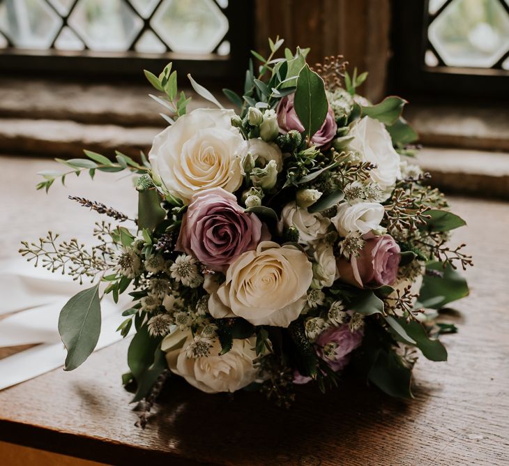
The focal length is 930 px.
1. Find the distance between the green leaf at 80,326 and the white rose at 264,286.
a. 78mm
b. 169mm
b
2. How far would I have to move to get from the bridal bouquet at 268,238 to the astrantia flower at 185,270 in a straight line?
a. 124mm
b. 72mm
b
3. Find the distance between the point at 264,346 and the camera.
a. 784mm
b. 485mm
a
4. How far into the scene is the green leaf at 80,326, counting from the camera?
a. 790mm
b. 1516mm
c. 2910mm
a
